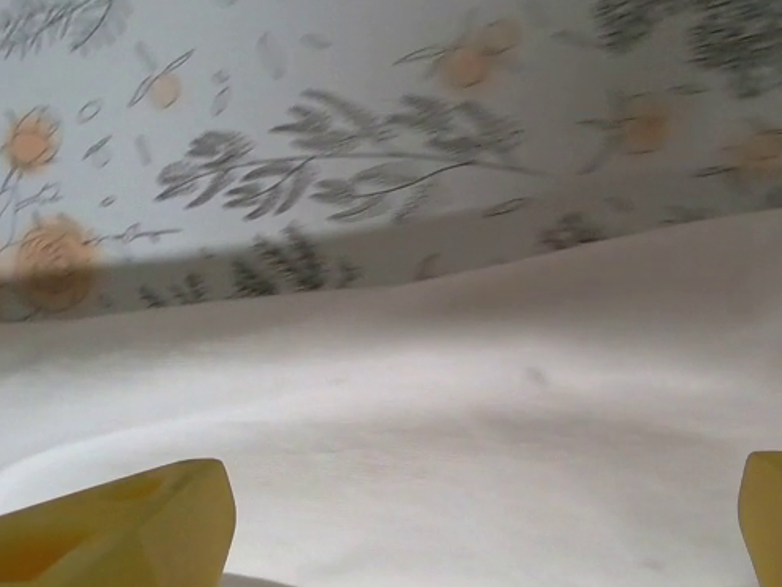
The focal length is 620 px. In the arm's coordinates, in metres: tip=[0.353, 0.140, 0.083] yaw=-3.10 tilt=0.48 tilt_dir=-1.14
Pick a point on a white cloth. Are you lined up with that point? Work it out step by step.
White cloth: pixel (522, 441)
Where the gripper would land: (530, 396)
Offset right in the image ≈ -0.002 m
Offset up in the image ≈ -0.012 m
Image right, in the arm's axes = (cos(yaw), sin(yaw)) = (cos(-3.10), sin(-3.10)) = (-0.999, -0.042)
Image up, in the arm's axes = (-sin(yaw), cos(yaw)) = (0.042, -0.999)
Move = offset right * image right + offset up * image up = -0.002 * (-0.999, -0.042) + (-0.012) * (0.042, -0.999) = (0.001, 0.012) m
New position = tip + move = (0.353, 0.140) + (0.001, 0.012) = (0.354, 0.152) m
Length of the move = sqrt(0.001^2 + 0.012^2) = 0.012 m
Lined up (within 0.02 m)? 0.012 < 0.02, so yes
